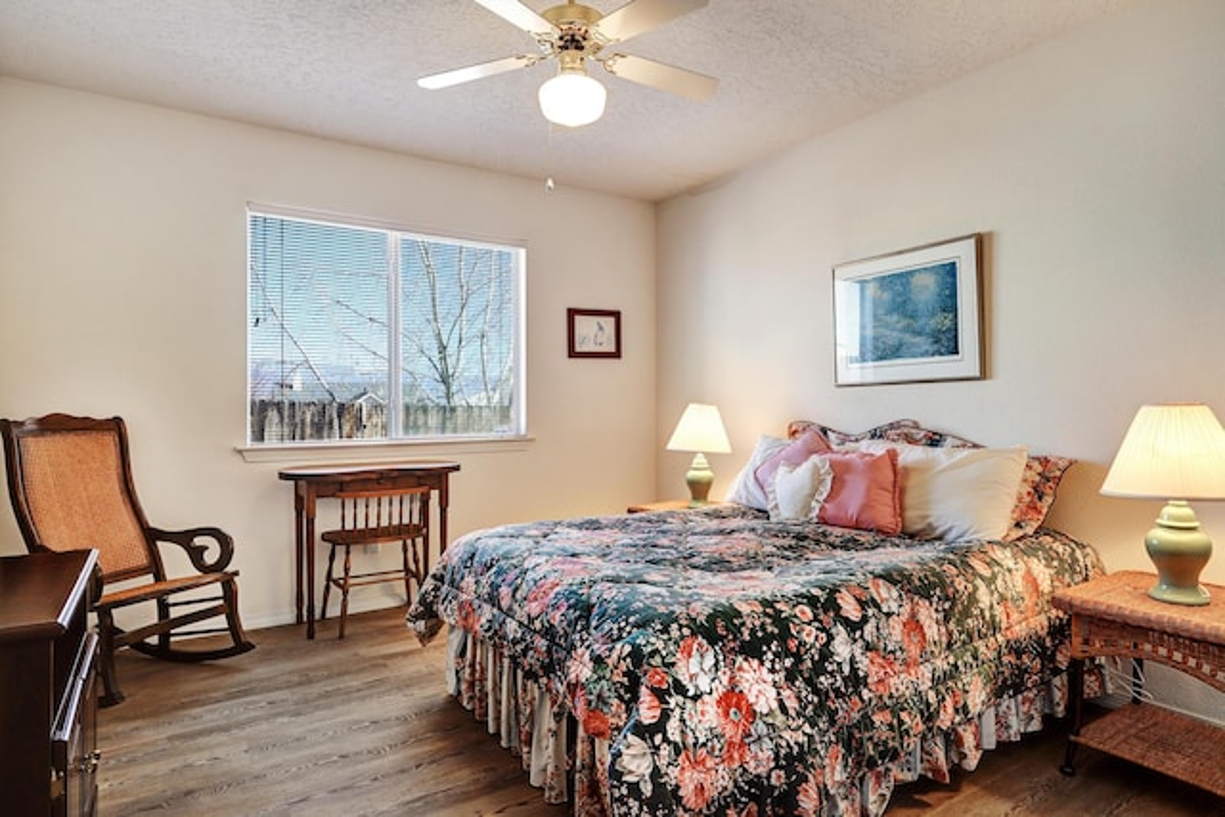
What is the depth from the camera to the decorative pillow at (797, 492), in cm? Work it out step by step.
Opposite edges: (812, 457), (812, 520)
Real size parallel to the image plane ≈ 27.1 cm
Apparent size = 520 − 457 = 63 px
Focal length ≈ 710 px
Distance = focal length × real size ÷ apparent size = 710 × 27.1 ÷ 63 = 305.4 cm
